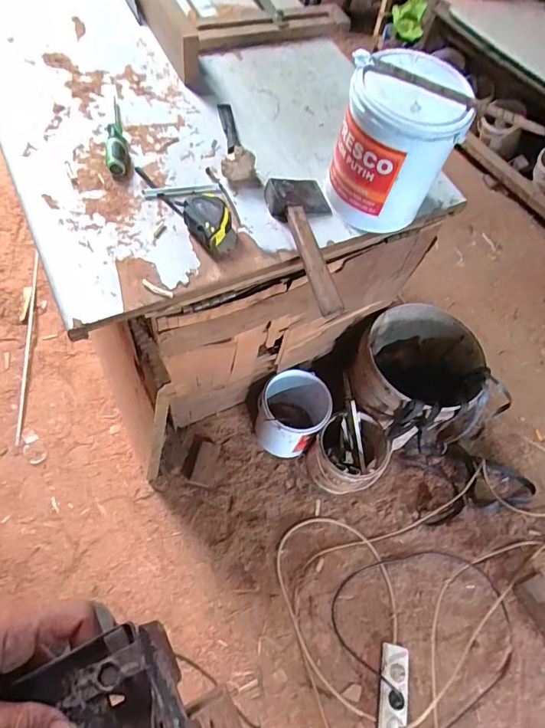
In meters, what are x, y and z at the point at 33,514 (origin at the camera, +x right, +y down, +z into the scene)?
(-0.632, 0.398, 1.182)

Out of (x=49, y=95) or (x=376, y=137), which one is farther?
(x=49, y=95)

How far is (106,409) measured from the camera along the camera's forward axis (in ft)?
4.328

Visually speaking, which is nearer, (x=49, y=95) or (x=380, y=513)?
(x=49, y=95)

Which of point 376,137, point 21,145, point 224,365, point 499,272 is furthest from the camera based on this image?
point 499,272

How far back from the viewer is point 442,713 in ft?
3.377

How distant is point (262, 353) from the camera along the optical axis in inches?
42.29

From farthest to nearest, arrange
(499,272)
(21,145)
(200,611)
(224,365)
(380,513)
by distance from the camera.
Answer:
(499,272)
(380,513)
(200,611)
(224,365)
(21,145)

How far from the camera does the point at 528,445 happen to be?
1356 mm

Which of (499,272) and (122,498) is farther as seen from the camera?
(499,272)

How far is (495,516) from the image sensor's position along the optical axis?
1.247 m

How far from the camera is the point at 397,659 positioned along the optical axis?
105.4cm

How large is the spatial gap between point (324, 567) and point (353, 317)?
0.650 meters

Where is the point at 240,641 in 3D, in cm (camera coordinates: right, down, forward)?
(-7.7, 66.7, 107.7)

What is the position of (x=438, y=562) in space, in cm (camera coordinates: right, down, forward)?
(44.3, 52.9, 119.0)

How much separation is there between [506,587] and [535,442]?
1.439 ft

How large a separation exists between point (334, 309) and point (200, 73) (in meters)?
0.552

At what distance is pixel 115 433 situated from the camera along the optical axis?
1.297 meters

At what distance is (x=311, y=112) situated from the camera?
80.1 cm

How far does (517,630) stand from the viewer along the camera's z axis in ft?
3.709

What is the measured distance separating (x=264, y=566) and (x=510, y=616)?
640 mm

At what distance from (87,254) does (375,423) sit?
0.797 m

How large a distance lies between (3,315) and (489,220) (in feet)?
5.827
